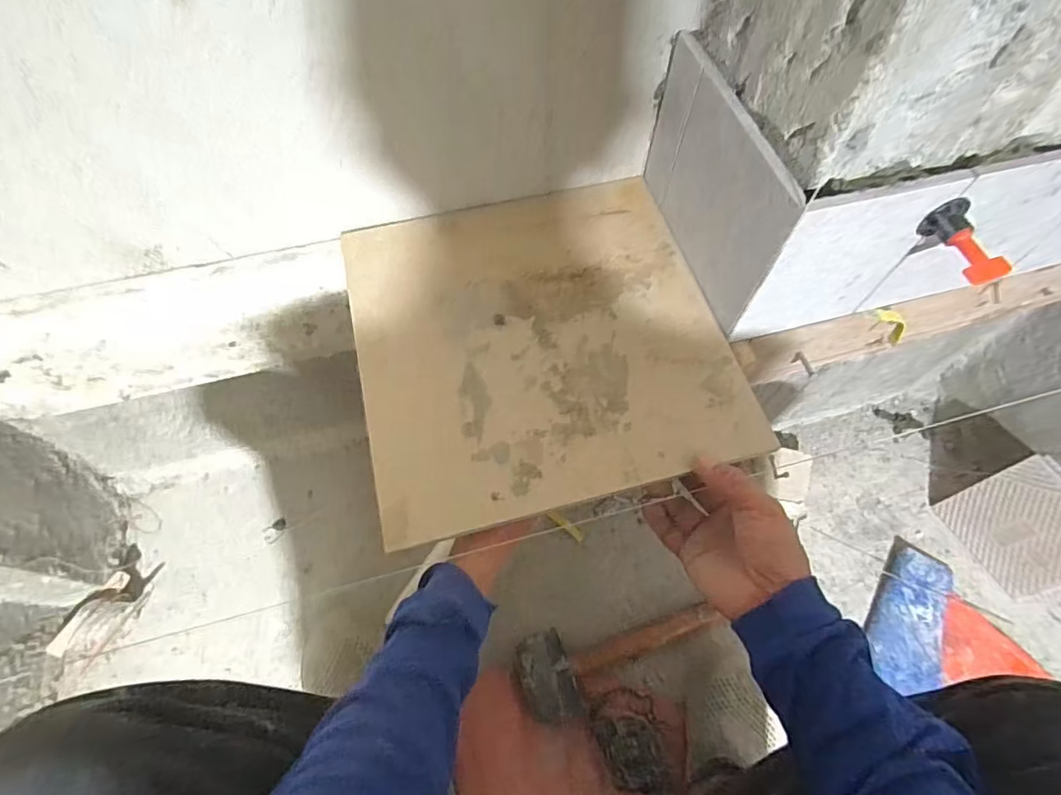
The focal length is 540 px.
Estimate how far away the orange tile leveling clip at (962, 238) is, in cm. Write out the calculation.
Edge pixels: (936, 207), (986, 284)
True size ≈ 6.1 cm
Size in pixels = sqrt((986 - 936)^2 + (284 - 207)^2) = 92 px
Distance from the camera = focal length * true size / size in pixels = 540 * 6.1 / 92 = 35.8 cm
